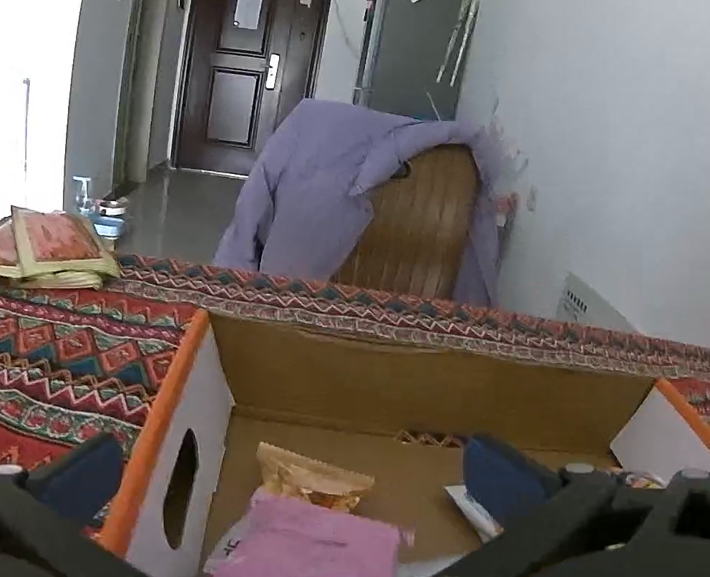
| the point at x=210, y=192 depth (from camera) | 382.7 centimeters. |
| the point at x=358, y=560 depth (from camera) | 19.3 centimeters. |
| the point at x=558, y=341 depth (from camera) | 56.3 centimeters. |
